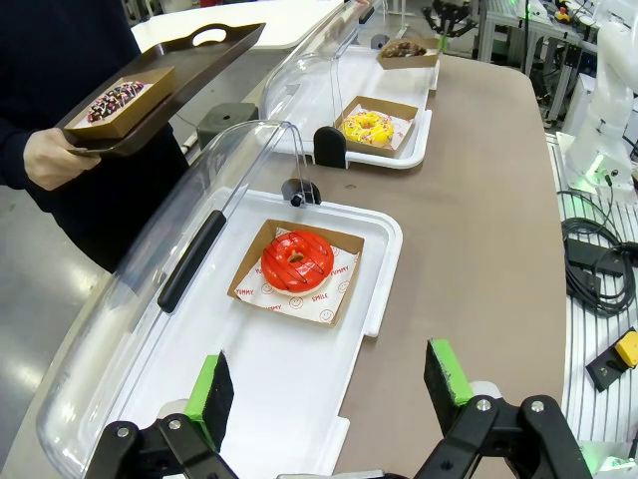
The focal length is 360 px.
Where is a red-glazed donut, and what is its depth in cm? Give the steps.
Pixel: (297, 259)
Opposite edges: (264, 274), (332, 251)
Apparent span = √((332 - 264)² + (274 - 251)²) = 72 px
Physical span ≈ 9.0 cm
Depth = focal length × physical span / apparent span = 360 × 9.0 / 72 = 45.0 cm
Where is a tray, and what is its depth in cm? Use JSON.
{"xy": [291, 364], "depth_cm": 40.2}
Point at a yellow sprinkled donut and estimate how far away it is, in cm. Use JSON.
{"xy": [366, 127], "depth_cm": 62.2}
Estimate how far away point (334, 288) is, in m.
0.454
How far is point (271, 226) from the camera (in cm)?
50.1
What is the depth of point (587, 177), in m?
0.708
